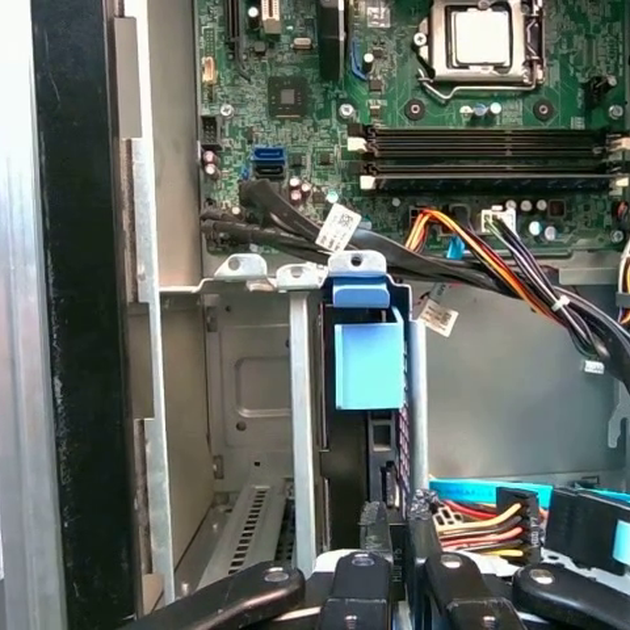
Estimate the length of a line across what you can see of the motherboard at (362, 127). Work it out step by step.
Actual span ≈ 24.3 cm
Endpoints: (200, 127), (625, 127)
Apparent span = 625 - 200 = 425 px
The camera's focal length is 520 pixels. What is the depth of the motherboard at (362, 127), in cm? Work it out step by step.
Depth = focal length × actual span / apparent span = 520 × 24.3 / 425 = 29.7 cm
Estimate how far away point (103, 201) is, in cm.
13.3
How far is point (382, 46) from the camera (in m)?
0.291
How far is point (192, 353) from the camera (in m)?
0.272
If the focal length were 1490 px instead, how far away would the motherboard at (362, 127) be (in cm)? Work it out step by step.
Depth = focal length × actual span / apparent span = 1490 × 24.3 / 425 = 85.2 cm
